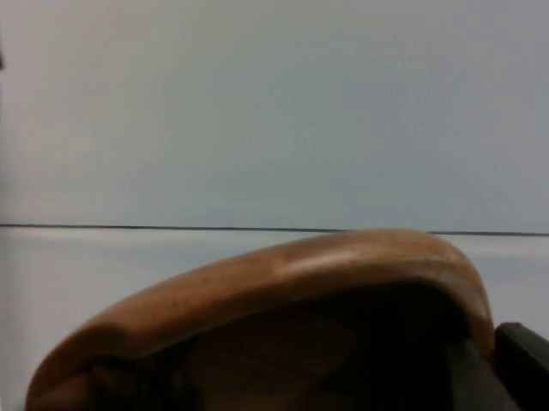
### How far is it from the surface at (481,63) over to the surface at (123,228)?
16.2 inches

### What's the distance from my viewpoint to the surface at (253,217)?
22.3 inches

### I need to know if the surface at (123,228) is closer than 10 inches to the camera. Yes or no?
no

